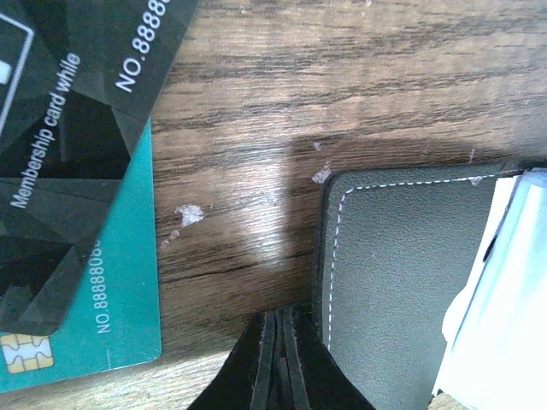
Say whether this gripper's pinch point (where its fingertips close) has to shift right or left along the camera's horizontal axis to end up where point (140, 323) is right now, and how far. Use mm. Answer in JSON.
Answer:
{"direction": "left", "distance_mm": 34}

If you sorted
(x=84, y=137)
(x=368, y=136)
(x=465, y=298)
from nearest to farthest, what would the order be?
(x=84, y=137) → (x=368, y=136) → (x=465, y=298)

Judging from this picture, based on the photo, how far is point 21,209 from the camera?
6.1cm

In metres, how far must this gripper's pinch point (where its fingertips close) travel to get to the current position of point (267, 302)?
0.009

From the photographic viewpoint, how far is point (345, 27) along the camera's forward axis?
0.07 meters

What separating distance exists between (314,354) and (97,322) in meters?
0.05

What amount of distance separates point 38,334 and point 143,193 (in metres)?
0.04

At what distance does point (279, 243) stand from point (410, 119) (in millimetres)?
46

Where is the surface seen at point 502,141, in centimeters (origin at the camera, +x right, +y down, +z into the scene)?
(6.9, -2.0, 10.1)

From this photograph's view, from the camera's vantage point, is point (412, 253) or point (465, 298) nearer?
point (412, 253)

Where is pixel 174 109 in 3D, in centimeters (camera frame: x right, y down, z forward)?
(-2.0, -1.9, 6.5)

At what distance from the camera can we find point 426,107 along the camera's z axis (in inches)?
3.37

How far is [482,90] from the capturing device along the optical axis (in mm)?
90

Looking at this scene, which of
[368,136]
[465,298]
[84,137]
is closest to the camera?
[84,137]

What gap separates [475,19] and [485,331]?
0.10 m

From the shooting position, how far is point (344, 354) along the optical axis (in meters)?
0.09

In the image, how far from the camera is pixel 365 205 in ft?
0.26

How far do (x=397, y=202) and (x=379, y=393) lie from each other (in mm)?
68

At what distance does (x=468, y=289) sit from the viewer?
0.11 m

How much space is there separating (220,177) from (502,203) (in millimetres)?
87

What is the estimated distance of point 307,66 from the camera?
7.0cm

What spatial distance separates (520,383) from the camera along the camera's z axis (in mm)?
125

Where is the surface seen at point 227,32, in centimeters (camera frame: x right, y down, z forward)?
(-0.9, -3.3, 6.2)

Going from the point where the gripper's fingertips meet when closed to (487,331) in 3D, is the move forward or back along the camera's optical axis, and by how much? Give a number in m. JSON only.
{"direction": "forward", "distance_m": 0.024}

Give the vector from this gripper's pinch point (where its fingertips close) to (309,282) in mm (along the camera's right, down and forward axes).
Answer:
(9, -14, 0)

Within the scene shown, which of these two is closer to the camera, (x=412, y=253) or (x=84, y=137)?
(x=84, y=137)
